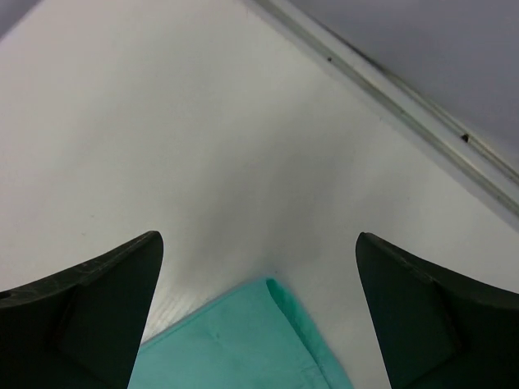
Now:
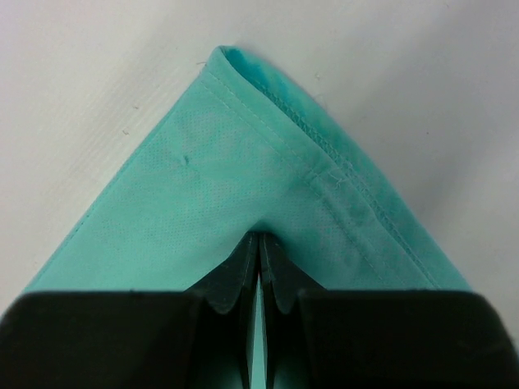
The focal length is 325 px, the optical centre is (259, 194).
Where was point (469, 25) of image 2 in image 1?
[299, 156]
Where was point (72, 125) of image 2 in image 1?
[40, 226]
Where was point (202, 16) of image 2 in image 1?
[141, 151]
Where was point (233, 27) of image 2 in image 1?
[163, 158]
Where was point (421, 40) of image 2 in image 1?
[275, 164]
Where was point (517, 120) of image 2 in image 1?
[332, 206]
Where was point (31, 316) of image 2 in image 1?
on the gripper
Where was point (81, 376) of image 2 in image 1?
on the gripper
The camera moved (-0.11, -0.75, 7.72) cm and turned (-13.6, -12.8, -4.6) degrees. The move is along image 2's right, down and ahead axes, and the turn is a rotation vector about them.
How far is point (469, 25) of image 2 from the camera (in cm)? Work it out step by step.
Same point in image 1: (299, 156)
Lens distortion: small
Corrected for the turn = (299, 156) rotated by (13.6, 12.8, 4.6) degrees = (388, 76)
Disparity in x = 388 - 469 = -81 px
Pixels from centre = 388 - 259 = 129 px
Depth = (focal length × move right - pixels from centre × move ahead) / disparity = (325 × (-0.11) - 129 × 7.72) / (-81) = (-35.75 - 995.88) / (-81) = -1031.63 / (-81) = 12.7 cm
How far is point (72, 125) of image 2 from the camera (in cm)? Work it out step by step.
Same point in image 1: (40, 226)
Lens distortion: small
Corrected for the turn = (40, 226) rotated by (13.6, 12.8, 4.6) degrees = (133, 136)
Disparity in x = 133 - 72 = 61 px
Pixels from centre = 133 - 259 = -126 px
Depth = (focal length × move right - pixels from centre × move ahead) / disparity = (325 × (-0.11) - (-126) × 7.72) / 61 = (-35.75 - (-972.72)) / 61 = 936.97 / 61 = 15.4 cm
